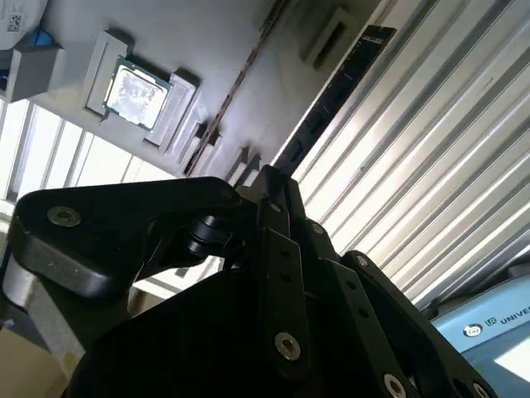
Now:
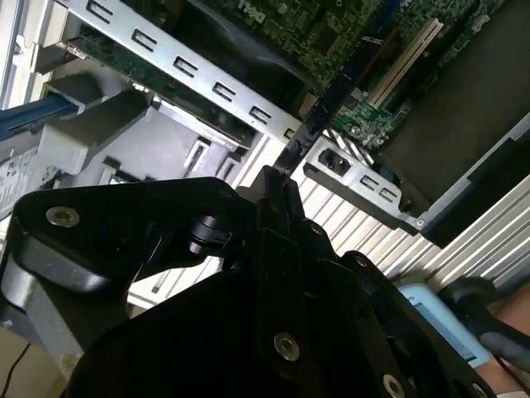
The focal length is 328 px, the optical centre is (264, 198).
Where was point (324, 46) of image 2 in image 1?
out of view
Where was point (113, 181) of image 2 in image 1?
[122, 69]
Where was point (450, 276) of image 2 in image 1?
out of view
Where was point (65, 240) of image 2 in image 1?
on the gripper
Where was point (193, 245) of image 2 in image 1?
on the gripper
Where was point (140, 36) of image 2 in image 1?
out of view
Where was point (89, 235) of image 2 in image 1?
on the gripper
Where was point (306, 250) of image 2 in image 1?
on the gripper
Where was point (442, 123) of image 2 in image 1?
out of view
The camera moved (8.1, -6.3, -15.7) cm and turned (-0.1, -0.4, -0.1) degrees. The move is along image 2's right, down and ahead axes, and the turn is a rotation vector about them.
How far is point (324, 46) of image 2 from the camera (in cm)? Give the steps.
In image 1: out of view, so can't triangulate
Estimated depth ≈ 30.2 cm
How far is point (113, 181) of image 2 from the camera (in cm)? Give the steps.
In image 1: (122, 69)
Lens distortion: small
With the camera's turn undone = (122, 69) rotated by (0.1, 0.4, 0.1) degrees = (125, 68)
Parallax in y = 68 - 181 = -113 px
Pixels from centre = 68 - 198 = -130 px
Depth = (focal length · move down - pixels from centre · move ahead) / parallax = (328 · (-6.3) - (-130) · (-15.7)) / (-113) = (-2066.4 - 2041) / (-113) = -4107.4 / (-113) = 36.3 cm
